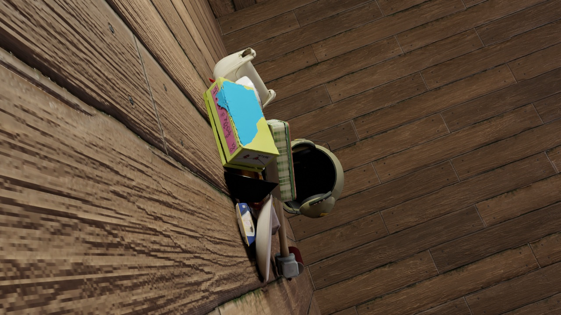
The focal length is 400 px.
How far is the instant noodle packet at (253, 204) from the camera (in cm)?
102.8
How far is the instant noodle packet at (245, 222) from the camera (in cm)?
85.5
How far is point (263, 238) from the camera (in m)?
0.88
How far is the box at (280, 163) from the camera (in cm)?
104.0
